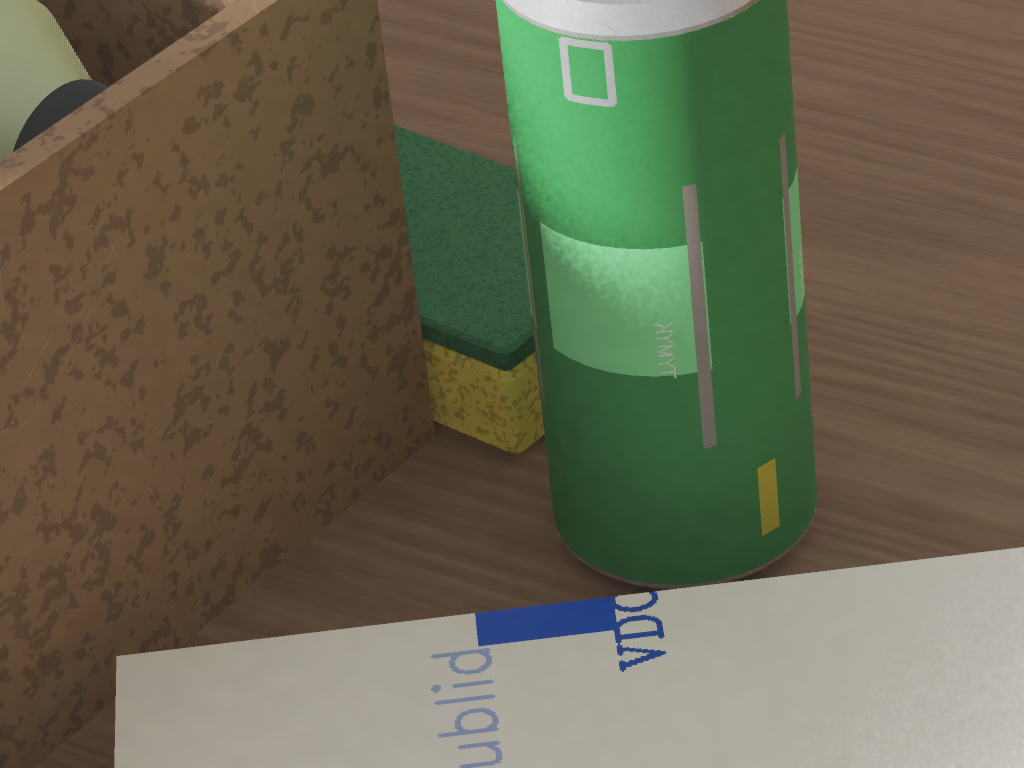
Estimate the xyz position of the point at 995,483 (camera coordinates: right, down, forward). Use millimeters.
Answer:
(98, 20, 766)

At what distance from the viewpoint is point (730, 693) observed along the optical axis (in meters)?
0.69

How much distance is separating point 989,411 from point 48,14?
0.687 feet

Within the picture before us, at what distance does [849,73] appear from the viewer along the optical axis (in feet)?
2.94

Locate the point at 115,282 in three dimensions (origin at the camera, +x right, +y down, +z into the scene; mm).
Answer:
(-73, -19, 698)

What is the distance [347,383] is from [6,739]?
105mm

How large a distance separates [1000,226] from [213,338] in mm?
202

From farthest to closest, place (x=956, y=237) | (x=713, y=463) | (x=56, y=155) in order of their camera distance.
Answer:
(x=956, y=237) → (x=713, y=463) → (x=56, y=155)

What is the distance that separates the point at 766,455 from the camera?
73.0 cm

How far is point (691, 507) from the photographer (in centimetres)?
73.0

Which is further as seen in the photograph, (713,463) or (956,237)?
(956,237)

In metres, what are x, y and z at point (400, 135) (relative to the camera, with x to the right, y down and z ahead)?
(-0.025, -0.055, 0.840)

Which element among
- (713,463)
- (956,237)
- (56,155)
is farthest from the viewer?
(956,237)

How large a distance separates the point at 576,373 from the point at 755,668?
0.07 m

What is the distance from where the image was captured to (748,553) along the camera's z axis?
2.428 feet

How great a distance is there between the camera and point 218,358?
2.394 ft

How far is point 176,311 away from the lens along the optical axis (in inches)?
28.15

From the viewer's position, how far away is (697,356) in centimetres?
70.9

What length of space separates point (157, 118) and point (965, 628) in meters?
0.17

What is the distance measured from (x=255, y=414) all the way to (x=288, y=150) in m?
0.05

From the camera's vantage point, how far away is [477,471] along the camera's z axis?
785mm

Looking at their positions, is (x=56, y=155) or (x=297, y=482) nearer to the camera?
(x=56, y=155)

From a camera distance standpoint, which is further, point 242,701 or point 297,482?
point 297,482
